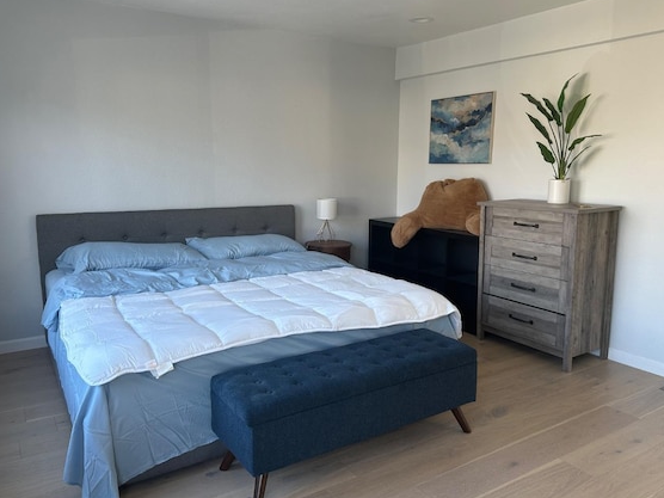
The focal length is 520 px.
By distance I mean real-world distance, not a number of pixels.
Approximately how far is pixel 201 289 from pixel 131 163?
4.44 feet

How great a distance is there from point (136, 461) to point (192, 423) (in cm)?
24

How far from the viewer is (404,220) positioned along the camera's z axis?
435cm

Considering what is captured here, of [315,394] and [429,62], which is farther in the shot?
[429,62]

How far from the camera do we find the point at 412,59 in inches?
183

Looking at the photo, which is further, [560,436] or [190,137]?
[190,137]

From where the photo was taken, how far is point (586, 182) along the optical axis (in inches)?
136

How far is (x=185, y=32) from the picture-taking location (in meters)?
3.82

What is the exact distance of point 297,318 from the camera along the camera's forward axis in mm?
2376

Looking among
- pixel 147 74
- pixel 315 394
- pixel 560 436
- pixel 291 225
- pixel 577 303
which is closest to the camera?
pixel 315 394

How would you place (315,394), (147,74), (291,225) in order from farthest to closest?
(291,225) → (147,74) → (315,394)

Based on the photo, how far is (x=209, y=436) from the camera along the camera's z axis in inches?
85.2

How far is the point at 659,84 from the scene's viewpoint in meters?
3.04

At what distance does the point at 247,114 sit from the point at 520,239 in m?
2.27

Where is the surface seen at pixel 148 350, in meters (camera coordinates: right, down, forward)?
(-0.71, 0.39, 2.04)

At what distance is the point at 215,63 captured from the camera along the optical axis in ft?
13.0

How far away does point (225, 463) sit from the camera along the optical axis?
2.20 metres

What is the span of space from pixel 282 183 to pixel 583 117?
2320 mm

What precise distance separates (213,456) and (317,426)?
1.80 feet

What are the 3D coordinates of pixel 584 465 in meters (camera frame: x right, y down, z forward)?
(1.09, 0.93, 2.23)

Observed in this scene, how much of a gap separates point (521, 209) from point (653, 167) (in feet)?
2.57

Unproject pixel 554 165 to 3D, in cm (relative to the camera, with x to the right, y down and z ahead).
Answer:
(155, -58, 362)

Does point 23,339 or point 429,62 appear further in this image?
point 429,62
